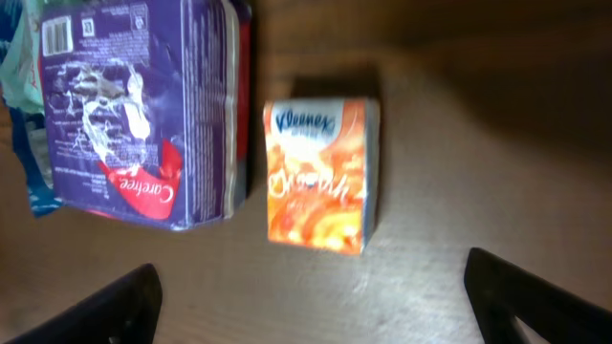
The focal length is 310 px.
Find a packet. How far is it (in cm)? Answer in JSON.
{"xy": [145, 57], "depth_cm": 14.5}
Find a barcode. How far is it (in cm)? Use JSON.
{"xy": [55, 27], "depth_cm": 17.0}
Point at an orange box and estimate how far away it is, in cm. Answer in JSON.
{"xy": [321, 130], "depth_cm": 14.3}
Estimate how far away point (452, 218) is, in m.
0.153
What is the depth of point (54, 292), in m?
0.331
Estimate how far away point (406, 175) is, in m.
0.159
